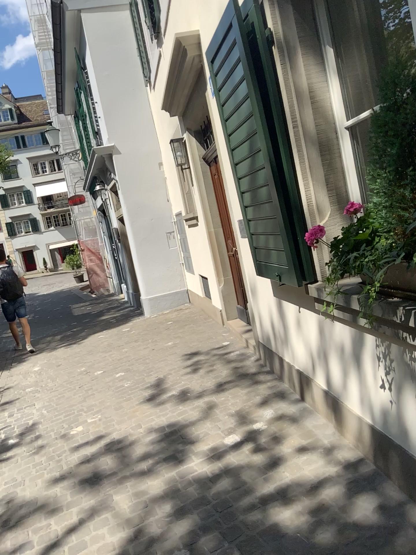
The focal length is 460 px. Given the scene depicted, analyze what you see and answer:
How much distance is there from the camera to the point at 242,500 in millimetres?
2215

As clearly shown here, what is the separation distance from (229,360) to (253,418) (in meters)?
1.32

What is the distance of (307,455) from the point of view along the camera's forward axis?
245 cm

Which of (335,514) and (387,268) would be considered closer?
(387,268)

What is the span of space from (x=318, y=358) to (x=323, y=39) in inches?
67.5

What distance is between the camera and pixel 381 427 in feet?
6.80

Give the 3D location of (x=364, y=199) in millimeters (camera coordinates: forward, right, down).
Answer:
(2236, 750, -369)

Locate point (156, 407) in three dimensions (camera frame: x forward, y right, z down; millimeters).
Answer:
(3668, -418, 1043)

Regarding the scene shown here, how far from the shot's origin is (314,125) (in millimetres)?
2311

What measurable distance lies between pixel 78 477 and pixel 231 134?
2.31 metres

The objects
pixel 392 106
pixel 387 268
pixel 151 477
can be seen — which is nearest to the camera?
pixel 392 106

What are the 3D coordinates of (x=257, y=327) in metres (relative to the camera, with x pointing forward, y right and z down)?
(4.13, 0.44, 0.46)

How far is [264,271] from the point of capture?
300 centimetres

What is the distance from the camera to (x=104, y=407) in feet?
12.8

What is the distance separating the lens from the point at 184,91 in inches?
175

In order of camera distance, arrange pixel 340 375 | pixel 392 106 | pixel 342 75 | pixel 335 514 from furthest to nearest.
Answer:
pixel 340 375
pixel 342 75
pixel 335 514
pixel 392 106

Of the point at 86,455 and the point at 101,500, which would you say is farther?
the point at 86,455

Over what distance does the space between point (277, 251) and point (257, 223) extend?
28 cm

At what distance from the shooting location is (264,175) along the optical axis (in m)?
2.54

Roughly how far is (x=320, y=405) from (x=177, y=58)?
10.7ft

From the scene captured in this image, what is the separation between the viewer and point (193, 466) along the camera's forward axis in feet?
8.68

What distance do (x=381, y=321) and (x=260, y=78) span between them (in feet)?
4.50
